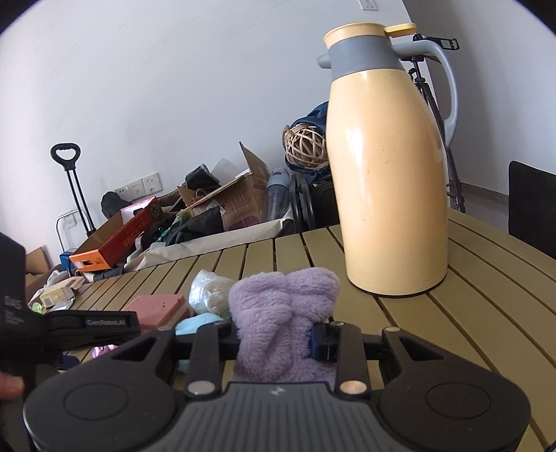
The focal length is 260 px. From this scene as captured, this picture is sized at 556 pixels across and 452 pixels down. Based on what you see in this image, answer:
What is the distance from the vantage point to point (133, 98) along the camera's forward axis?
0.916 m

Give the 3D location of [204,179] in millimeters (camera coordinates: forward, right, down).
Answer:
(913, -278, -264)

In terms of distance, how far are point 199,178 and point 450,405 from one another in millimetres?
971

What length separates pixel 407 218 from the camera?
0.237 meters

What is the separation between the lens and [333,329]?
10.1 centimetres

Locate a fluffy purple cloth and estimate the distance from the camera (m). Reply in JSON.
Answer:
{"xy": [285, 306], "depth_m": 0.106}

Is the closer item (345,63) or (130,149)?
(345,63)

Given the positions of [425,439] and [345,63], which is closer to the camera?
[425,439]

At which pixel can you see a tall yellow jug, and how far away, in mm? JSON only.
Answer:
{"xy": [389, 174], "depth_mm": 226}

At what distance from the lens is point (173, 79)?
0.905 metres

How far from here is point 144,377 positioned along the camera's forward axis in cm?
5.6

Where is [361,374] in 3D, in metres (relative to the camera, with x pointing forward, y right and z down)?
(0.062, 0.022, 0.034)

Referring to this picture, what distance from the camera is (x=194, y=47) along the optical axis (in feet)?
2.804

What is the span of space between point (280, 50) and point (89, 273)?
116.6 cm

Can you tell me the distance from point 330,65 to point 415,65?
2.485ft

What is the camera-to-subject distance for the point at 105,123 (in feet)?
3.084

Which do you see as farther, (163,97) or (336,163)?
(163,97)

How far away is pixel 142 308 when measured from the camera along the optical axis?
1.055 ft

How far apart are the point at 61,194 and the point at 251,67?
1196mm
